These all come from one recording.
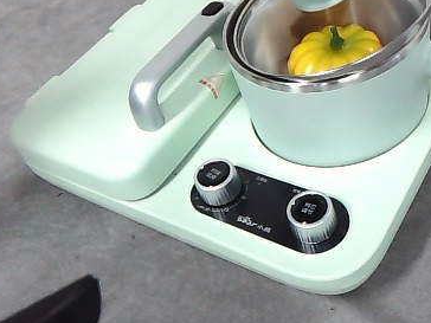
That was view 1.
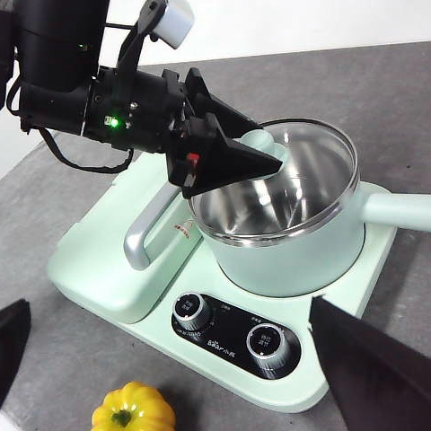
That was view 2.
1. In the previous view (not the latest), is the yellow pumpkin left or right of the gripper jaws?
Right.
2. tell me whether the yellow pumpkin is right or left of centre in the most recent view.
Left.
